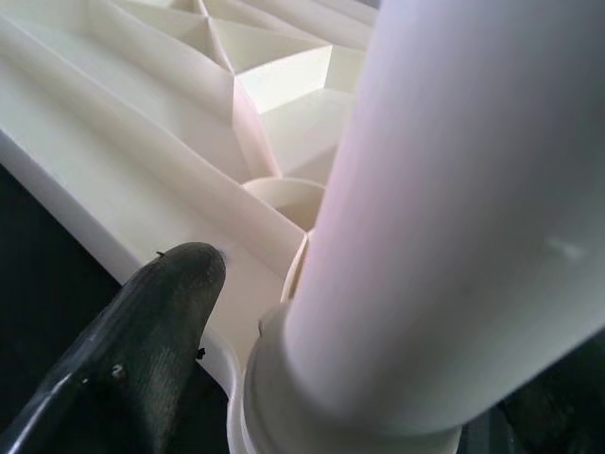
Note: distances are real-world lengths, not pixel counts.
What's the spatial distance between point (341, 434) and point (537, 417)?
Looks like 0.032m.
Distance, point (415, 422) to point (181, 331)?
0.043m or so.
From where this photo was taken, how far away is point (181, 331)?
Point (181, 331) sits about 0.069m away.
